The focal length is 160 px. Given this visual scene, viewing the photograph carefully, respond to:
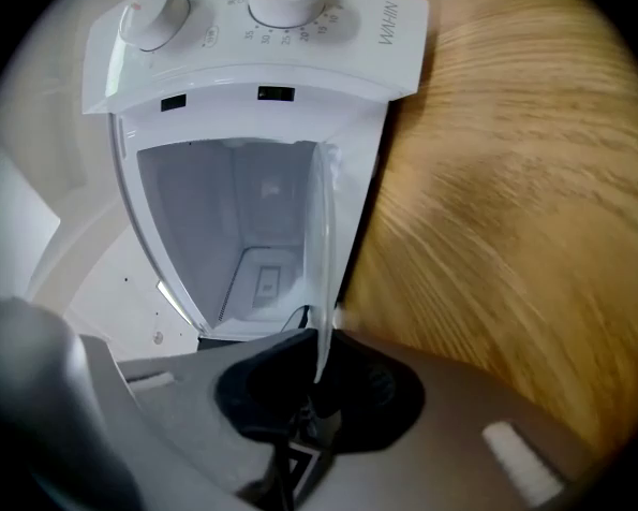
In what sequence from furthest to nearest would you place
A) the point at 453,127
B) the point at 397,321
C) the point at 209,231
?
the point at 209,231 > the point at 397,321 > the point at 453,127

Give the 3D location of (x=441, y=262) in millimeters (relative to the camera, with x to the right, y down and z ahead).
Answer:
(67, 4, 76)

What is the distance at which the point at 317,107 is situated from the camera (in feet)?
0.28

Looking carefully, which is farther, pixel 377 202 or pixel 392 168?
pixel 377 202

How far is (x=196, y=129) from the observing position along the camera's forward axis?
79mm

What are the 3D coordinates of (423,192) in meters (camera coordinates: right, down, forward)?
(0.066, -0.039, 0.087)

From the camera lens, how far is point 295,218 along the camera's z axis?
16.04 inches

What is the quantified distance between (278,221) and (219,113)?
33.3 centimetres

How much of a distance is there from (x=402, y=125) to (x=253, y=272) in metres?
0.40

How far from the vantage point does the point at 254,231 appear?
412 mm

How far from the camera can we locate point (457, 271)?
0.07 metres

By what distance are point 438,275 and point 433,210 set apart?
37 mm

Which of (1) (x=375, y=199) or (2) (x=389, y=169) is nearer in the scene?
(2) (x=389, y=169)

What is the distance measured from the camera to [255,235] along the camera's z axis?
420 millimetres

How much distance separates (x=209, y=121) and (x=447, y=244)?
167 millimetres

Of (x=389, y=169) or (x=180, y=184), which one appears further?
(x=180, y=184)

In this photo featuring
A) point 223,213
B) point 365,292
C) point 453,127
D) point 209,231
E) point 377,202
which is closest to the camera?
point 453,127

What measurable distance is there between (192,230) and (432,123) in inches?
10.86

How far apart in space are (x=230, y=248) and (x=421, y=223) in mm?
367

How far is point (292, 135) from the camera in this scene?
0.09 metres

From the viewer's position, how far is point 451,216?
67mm

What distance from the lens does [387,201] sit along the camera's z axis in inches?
5.01

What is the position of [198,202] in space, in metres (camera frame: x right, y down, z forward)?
(-0.177, -0.076, 0.200)
